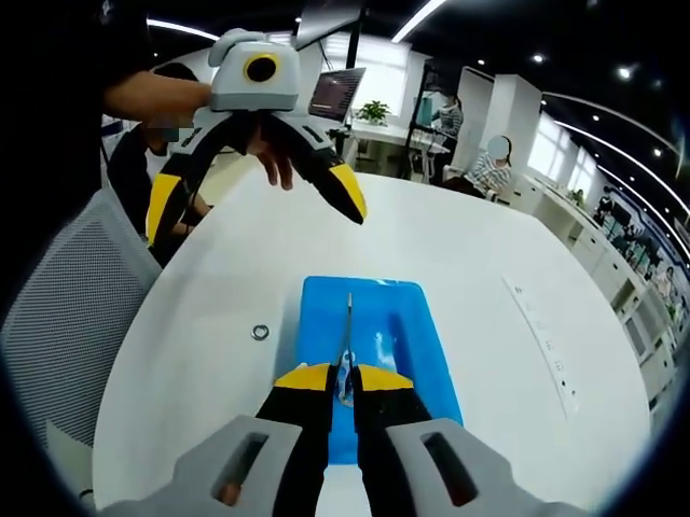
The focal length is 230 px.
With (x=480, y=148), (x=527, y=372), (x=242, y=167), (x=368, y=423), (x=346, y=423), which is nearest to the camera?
(x=368, y=423)

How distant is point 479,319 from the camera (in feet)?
0.91

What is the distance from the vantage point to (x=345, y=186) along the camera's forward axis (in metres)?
0.16

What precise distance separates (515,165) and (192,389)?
471.3 cm

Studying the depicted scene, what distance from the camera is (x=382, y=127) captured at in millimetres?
2435

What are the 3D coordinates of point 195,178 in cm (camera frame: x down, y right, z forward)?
(-6.0, -10.7, 12.6)

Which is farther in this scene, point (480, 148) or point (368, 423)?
point (480, 148)

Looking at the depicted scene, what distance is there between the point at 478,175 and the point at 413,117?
33.85 inches

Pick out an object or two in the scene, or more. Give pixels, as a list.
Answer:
- tweezers [347,335]

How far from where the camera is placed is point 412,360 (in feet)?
0.69

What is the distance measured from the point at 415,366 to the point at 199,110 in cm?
31.3

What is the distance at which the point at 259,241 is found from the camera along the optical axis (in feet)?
1.11

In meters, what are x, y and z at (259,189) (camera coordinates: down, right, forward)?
(-0.178, -0.211, 0.494)

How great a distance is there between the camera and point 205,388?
15.9 centimetres

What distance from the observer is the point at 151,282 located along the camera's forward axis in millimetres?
241

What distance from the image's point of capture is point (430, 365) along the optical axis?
0.18 metres

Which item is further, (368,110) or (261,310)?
(368,110)

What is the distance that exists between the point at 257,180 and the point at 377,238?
36.7 centimetres
